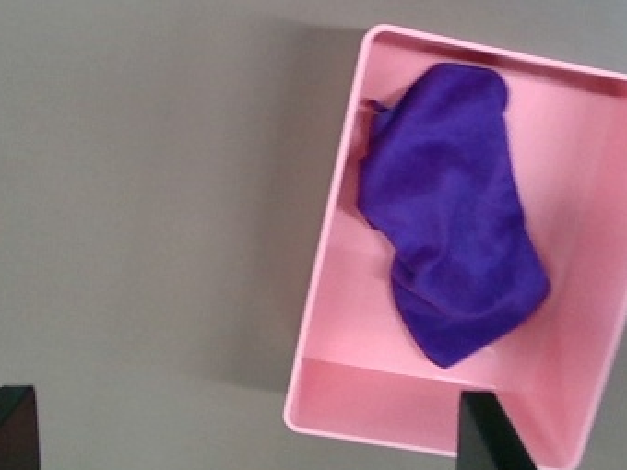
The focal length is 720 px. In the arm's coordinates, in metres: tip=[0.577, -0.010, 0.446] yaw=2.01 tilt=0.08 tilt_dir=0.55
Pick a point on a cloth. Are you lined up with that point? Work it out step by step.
Cloth: at (439, 194)
Spot straight below the gripper: (280, 115)
Offset right in the picture ~ 0.130 m
Offset up in the picture ~ -0.064 m
Picture right, in the arm's axes = (cos(yaw), sin(yaw)) = (cos(2.01), sin(2.01)) = (-0.425, 0.905)
Picture up, in the arm's axes = (-sin(yaw), cos(yaw)) = (-0.905, -0.425)
Move = offset right * picture right + offset up * picture up = 0.130 * (-0.425, 0.905) + (-0.064) * (-0.905, -0.425) = (0.003, 0.145) m
Goal = tip + move = (0.577, -0.010) + (0.003, 0.145) = (0.580, 0.135) m
Distance to move = sqrt(0.003**2 + 0.145**2) = 0.145 m
Lined up (within 0.02 m)? 0.145 >= 0.02, so no
